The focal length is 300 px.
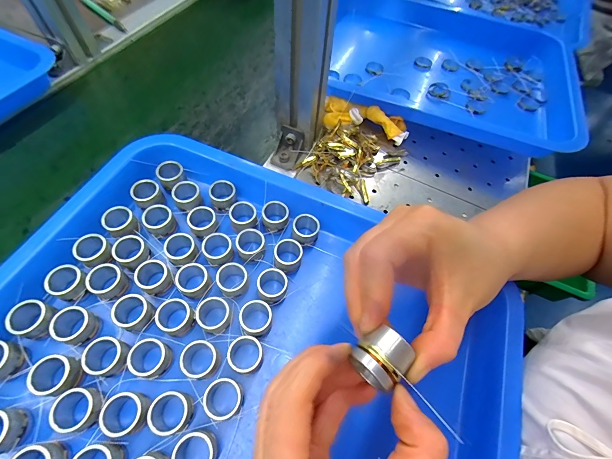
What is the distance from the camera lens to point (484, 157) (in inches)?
15.20

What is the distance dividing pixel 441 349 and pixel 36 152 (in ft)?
1.40

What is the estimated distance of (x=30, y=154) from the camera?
12.90 inches

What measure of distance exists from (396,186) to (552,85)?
31.4 centimetres

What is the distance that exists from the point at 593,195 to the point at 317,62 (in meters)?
0.27

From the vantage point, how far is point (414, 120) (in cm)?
38.5

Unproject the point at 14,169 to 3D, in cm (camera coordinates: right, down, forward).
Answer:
(-30.3, -6.2, 31.6)

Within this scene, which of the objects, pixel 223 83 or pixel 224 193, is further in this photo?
pixel 223 83

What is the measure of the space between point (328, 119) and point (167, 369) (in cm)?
30.6

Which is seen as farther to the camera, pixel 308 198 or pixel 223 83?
pixel 223 83

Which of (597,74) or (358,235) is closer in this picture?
(358,235)

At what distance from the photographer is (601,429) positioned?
17.3cm

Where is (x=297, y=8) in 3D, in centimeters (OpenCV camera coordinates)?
(-0.7, -17.1, 23.5)

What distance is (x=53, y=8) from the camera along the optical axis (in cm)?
36.1

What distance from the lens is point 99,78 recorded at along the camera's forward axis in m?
0.42

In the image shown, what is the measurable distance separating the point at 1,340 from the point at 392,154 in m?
0.39

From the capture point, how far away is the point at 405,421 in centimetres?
12.9

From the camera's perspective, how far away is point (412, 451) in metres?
0.12

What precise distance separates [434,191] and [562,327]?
17.0cm

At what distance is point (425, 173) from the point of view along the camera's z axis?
1.173 ft

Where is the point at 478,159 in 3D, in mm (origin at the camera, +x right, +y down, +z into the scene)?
(216, -87, 381)

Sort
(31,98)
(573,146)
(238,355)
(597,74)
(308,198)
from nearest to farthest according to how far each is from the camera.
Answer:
(238,355) → (308,198) → (573,146) → (31,98) → (597,74)

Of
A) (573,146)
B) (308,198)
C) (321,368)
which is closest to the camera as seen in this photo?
(321,368)
